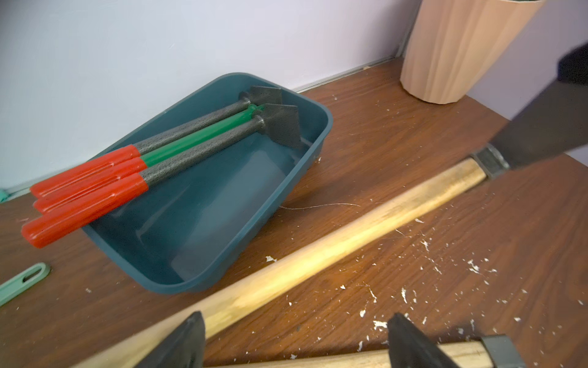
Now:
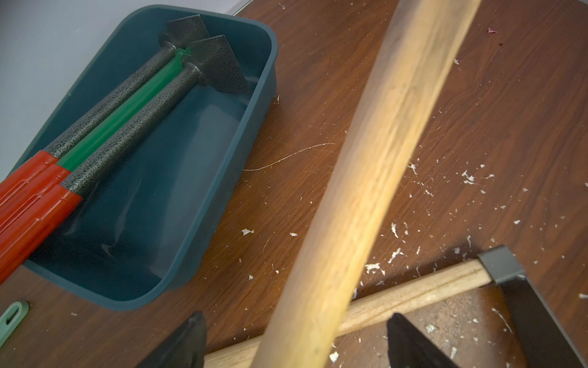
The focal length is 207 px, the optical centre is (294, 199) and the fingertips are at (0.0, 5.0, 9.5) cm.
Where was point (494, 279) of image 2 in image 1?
[496, 365]
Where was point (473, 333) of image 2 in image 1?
out of view
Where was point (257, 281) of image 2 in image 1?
[269, 307]
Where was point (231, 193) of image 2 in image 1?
[265, 222]
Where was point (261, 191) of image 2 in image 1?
[290, 228]
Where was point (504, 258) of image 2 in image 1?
[506, 347]
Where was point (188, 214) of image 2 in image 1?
[221, 229]
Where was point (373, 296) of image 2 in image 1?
[378, 352]
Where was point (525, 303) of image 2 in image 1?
out of view
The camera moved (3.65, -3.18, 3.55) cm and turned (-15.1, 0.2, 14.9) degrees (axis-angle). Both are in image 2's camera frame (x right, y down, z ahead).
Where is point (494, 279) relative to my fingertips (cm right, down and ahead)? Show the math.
In image 1: (496, 365)
Lens distortion: small, but non-square pixels can throw off triangulation
Depth ≈ 20.1 cm
Right of the camera ≈ 19.5 cm
Down from the camera ≈ 7.1 cm
Offset = (right, down, depth) - fingertips = (19.5, 7.1, 20.1) - (0.0, 5.0, 9.5) = (19.5, 2.1, 10.6) cm
Is that point where the fingertips would close? no
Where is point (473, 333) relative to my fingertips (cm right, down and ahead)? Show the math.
In image 1: out of view, so can't triangulate
Depth ≈ 21.5 cm
Right of the camera ≈ 18.8 cm
Down from the camera ≈ 13.0 cm
Offset = (right, down, depth) - fingertips = (18.8, 13.0, 21.5) - (0.0, 5.0, 9.5) = (18.8, 8.0, 12.0) cm
Is that point where the fingertips would close? no
